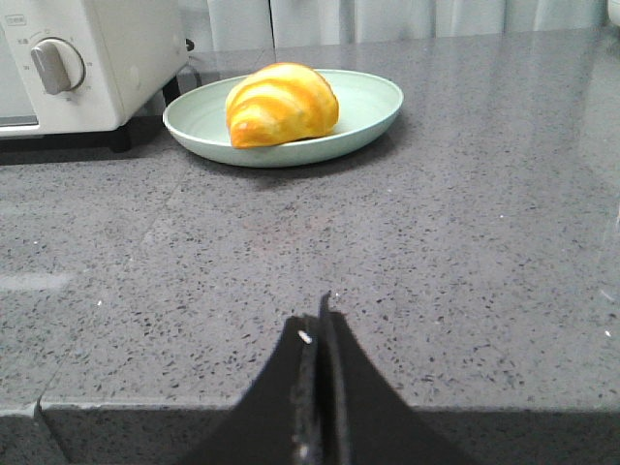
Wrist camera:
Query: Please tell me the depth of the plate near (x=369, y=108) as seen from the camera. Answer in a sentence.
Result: Relative to the camera, the plate near (x=369, y=108) sits at a depth of 418 mm.
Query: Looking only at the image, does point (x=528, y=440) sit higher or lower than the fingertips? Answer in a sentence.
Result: In the image, point (x=528, y=440) appears lower than the fingertips.
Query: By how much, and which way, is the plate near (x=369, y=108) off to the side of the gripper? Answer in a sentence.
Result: Seen from the wrist camera, the plate near (x=369, y=108) is offset from the fingertips by 49 mm right.
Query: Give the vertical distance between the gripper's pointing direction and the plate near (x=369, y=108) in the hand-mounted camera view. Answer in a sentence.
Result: In the wrist camera image, the vertical offset of the plate near (x=369, y=108) from the gripper's pointing line is 17 mm up.
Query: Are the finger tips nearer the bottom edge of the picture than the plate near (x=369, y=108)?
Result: Yes.
